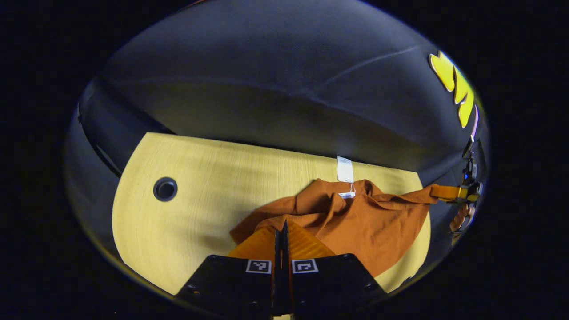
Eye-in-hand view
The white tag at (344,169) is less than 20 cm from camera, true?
no
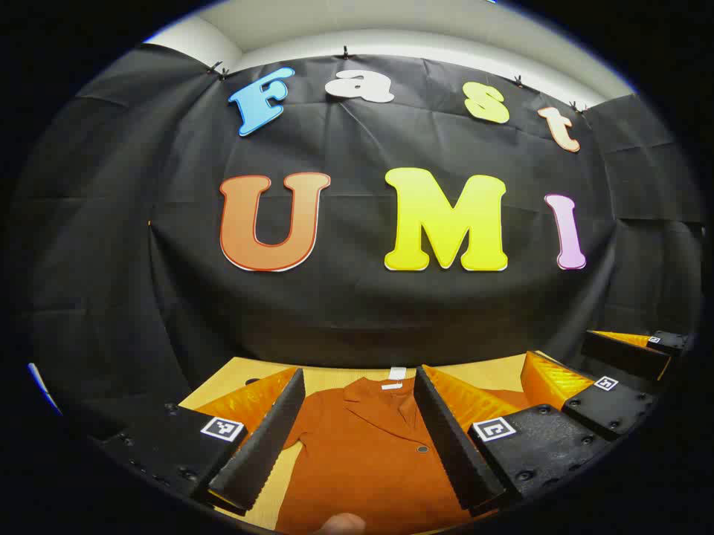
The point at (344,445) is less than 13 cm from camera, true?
no
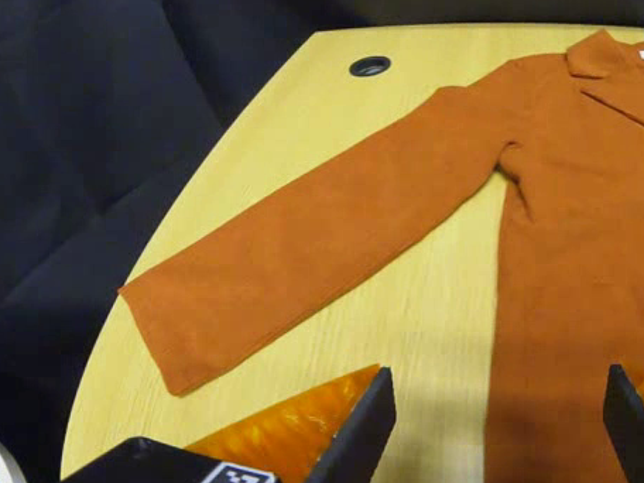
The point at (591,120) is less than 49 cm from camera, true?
yes
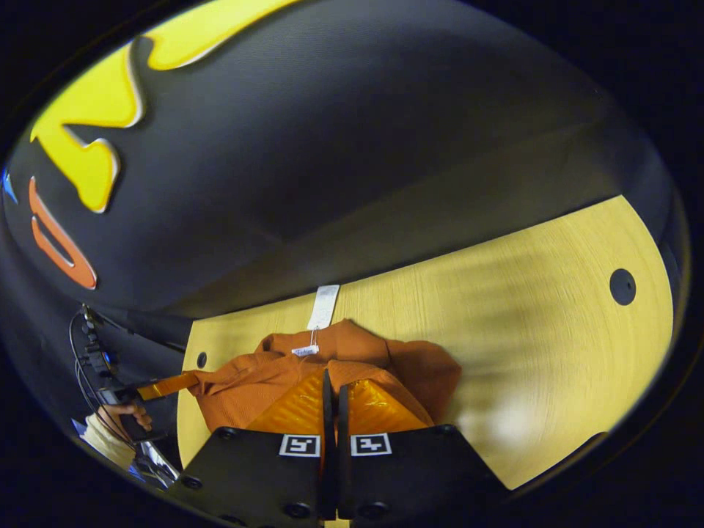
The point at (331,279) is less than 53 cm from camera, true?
yes
